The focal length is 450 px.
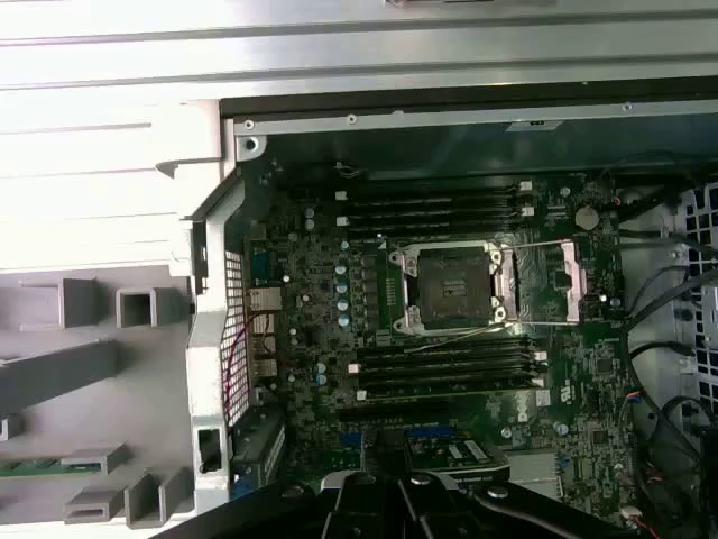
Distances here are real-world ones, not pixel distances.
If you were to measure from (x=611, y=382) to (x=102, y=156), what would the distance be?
47.2cm

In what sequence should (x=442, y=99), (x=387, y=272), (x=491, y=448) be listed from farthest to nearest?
(x=387, y=272)
(x=491, y=448)
(x=442, y=99)

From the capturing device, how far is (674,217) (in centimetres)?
38.8

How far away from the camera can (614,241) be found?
14.57 inches

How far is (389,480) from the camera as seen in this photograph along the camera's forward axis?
0.366 feet

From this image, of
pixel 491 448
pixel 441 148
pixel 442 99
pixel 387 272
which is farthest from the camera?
pixel 387 272

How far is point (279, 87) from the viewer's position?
15.22 inches

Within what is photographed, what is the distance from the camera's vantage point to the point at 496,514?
0.321ft

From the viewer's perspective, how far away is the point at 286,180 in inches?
13.21

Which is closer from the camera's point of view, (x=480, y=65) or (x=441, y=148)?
(x=441, y=148)

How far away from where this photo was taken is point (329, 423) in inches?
14.14

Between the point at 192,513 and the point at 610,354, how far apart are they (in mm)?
370

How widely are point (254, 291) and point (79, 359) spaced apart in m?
0.137

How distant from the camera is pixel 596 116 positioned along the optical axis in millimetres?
218

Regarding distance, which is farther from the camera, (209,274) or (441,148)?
(441,148)

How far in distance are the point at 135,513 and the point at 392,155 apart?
1.065 ft

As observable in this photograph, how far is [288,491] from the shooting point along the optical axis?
0.103m

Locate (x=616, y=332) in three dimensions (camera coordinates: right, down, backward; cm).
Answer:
(21.6, 4.9, -36.8)

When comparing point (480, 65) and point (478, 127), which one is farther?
point (480, 65)

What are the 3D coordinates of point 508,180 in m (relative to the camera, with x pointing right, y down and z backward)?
(0.126, -0.078, -0.367)

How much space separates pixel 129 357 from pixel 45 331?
74 millimetres

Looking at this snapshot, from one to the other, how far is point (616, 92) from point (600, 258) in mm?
186

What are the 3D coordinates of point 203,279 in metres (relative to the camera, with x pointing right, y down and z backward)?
(-0.078, 0.003, -0.226)
